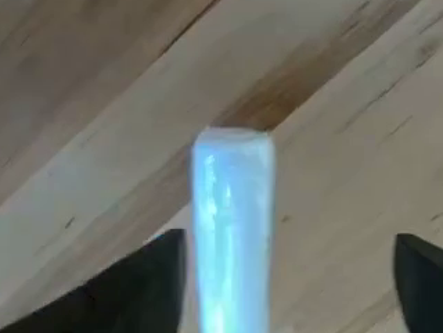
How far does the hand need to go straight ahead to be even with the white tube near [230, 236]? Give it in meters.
0.031
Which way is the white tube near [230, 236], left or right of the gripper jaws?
left
